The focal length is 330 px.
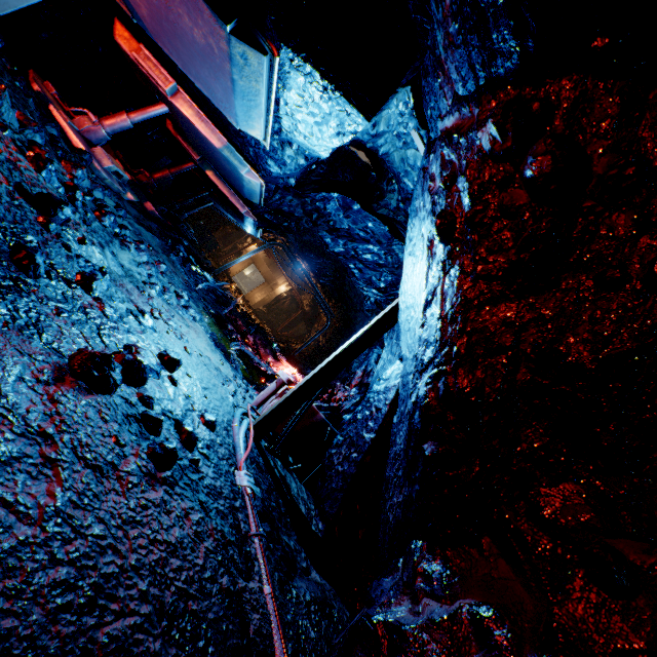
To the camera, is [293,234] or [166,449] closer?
[166,449]

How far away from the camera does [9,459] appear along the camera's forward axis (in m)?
1.14

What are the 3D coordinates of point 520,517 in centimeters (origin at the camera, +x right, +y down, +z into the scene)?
(98, 96, 167)

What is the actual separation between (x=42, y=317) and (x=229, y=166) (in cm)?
507

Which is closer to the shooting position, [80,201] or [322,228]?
[80,201]

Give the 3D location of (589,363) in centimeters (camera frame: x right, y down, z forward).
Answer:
(122, 17, 153)

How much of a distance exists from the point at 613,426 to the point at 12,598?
2242mm

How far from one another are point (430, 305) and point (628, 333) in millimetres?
1060

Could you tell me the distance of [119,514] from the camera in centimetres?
142

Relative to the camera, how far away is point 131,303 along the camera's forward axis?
3.11 meters

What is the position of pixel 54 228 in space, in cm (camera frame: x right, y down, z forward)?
(-200, -73, 241)

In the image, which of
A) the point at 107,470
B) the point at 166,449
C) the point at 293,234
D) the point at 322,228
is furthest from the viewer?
the point at 293,234

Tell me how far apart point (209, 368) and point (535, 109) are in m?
3.87

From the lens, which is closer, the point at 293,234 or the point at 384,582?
the point at 384,582

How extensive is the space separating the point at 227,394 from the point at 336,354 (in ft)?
4.69

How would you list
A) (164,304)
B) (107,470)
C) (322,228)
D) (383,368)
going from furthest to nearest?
1. (322,228)
2. (383,368)
3. (164,304)
4. (107,470)

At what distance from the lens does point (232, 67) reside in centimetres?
287

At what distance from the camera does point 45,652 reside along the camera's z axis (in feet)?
2.94

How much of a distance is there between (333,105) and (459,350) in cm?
258

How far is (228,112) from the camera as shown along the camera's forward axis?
381 cm

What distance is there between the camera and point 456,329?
6.62ft

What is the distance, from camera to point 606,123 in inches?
60.4

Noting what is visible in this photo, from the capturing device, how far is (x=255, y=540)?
234 cm
